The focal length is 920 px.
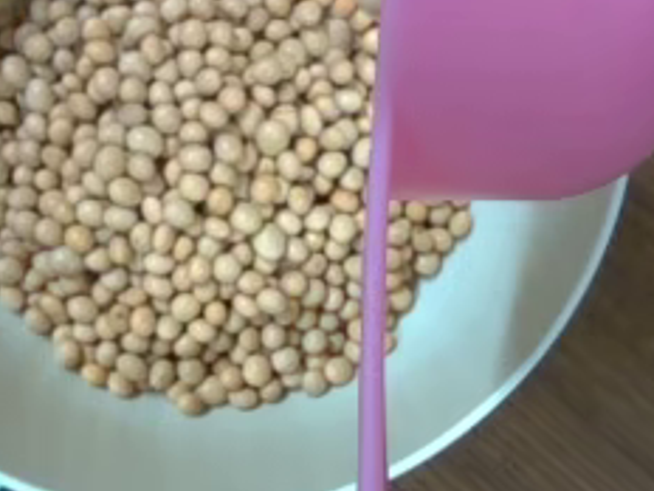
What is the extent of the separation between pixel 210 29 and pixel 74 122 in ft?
0.125

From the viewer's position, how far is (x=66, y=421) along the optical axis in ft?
0.652

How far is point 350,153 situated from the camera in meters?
0.223

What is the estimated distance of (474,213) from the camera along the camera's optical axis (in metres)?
0.229

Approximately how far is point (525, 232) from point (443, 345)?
0.031 m

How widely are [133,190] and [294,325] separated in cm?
4.8

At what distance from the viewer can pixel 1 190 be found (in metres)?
0.222

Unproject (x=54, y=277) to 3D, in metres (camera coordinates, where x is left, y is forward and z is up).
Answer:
(0.064, 0.219, -0.008)

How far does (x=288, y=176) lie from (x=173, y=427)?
6.4cm

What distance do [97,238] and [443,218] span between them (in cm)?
8.3

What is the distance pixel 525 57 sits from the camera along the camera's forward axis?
0.105 m

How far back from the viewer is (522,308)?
7.29 inches

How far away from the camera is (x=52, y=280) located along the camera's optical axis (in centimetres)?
22.1

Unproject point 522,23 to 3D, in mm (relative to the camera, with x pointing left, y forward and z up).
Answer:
(-22, 103, 24)

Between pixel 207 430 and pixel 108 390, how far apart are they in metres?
0.027

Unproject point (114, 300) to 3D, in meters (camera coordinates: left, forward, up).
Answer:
(0.050, 0.219, -0.013)

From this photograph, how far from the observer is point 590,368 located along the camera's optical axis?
0.882 ft

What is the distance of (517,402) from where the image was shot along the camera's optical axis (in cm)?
26.8
